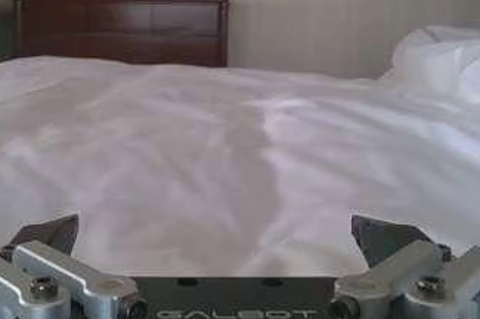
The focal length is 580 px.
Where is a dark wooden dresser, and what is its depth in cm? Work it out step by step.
Position in the image: (130, 27)
Opposite edges: (17, 23), (227, 30)
Apparent size = √((227 - 17)² + (30 - 23)²) = 210 px
True size ≈ 113.9 cm
Depth = focal length · true size / apparent size = 580 · 113.9 / 210 = 314.6 cm
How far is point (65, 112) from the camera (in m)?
0.84
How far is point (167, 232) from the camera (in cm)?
44.0
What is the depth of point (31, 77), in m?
1.19
